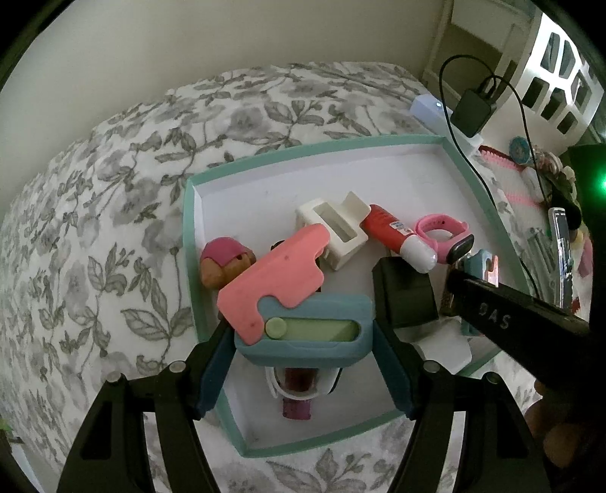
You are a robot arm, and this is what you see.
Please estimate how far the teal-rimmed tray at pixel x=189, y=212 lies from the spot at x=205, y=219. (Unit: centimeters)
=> 2.3cm
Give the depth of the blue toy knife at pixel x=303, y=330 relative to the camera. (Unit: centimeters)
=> 10.4cm
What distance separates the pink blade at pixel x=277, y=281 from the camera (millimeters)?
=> 108mm
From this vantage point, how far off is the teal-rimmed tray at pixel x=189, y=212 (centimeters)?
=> 17.5cm
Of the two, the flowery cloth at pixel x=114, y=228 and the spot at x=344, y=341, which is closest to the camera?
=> the spot at x=344, y=341
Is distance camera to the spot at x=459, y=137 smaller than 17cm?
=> no
